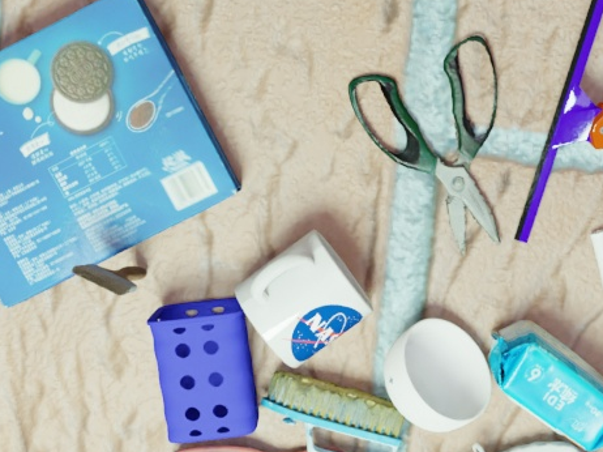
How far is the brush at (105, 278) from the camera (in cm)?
103.9
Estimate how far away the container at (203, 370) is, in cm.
109.4
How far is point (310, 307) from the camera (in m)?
1.02
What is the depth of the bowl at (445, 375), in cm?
111.2
